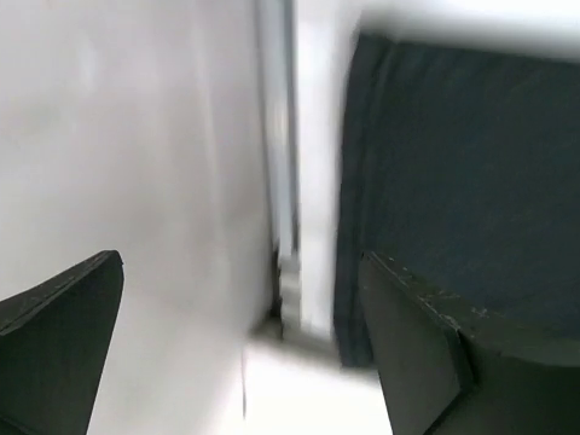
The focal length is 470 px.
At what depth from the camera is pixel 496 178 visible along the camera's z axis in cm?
23.6

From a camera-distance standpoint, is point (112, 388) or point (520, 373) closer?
point (520, 373)

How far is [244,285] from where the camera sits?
36.9 centimetres

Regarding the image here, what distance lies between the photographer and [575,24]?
0.200 meters

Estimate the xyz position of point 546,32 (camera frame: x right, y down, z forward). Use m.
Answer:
(0.108, -0.079, 0.205)

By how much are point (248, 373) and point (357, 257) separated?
18.0 centimetres

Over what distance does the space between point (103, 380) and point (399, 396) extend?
18.3cm

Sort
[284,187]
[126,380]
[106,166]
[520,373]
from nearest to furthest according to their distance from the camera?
1. [520,373]
2. [106,166]
3. [126,380]
4. [284,187]

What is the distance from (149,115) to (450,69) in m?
0.145

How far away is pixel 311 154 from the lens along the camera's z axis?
28.4 cm

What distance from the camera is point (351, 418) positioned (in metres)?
0.382

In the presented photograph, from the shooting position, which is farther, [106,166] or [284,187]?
[284,187]

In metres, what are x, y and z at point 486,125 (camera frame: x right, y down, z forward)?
(0.091, -0.043, 0.225)

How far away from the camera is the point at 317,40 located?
9.79 inches

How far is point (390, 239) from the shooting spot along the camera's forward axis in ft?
0.898

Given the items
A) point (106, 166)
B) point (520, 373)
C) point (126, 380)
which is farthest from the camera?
point (126, 380)

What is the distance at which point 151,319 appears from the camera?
0.268m

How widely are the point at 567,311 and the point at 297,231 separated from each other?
0.162 meters

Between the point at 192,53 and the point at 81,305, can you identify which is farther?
the point at 192,53

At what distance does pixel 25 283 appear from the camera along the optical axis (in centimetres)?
18.3

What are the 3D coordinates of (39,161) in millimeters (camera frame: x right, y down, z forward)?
(-98, -22, 177)

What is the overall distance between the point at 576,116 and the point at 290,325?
0.828 ft

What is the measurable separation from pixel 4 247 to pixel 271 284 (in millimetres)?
240
